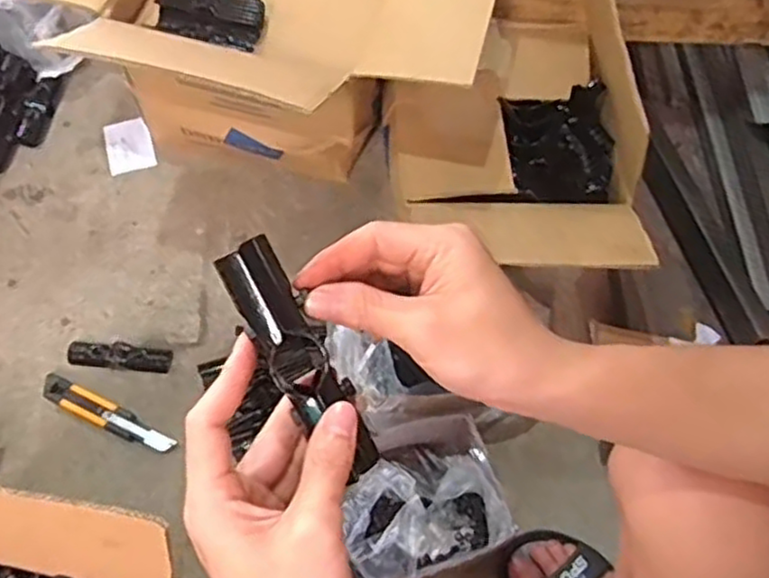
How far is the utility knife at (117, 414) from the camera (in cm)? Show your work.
Edge pixels: (44, 383), (173, 448)
Physical size parallel to the image plane ~ 17.9 cm
Apparent size = sqrt((173 - 44)**2 + (448 - 383)**2) = 144 px
Focal length ~ 720 px
Depth = focal length * physical size / apparent size = 720 * 17.9 / 144 = 89.5 cm
